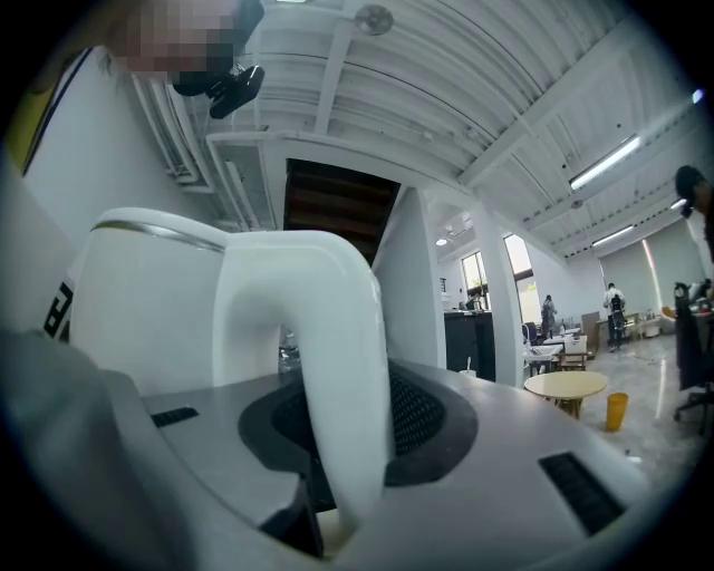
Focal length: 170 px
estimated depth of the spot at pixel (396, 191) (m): 1.856
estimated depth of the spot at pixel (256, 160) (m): 1.495
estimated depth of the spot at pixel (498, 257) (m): 1.555
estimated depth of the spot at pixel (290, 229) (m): 2.127
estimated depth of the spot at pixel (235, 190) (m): 1.704
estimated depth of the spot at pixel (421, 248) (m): 1.586
